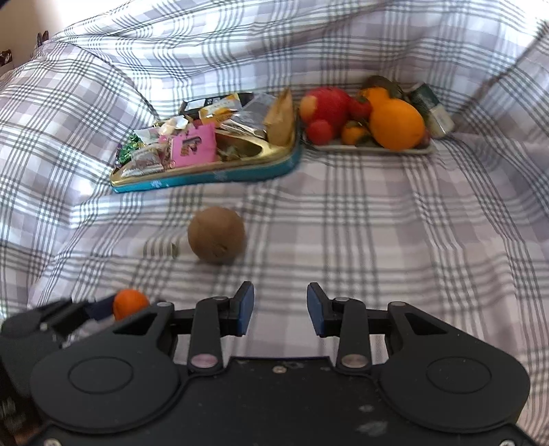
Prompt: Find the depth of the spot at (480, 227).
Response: Maybe 21.6 cm.

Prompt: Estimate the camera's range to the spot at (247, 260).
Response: Looks like 23.9 cm.

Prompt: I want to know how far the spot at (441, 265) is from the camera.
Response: Looks like 19.6 cm.

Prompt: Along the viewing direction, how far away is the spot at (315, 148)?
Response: 32.9 cm or so.

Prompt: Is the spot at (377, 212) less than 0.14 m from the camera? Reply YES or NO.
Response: NO

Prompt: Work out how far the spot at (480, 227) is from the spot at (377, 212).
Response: The distance is about 12.3 cm.

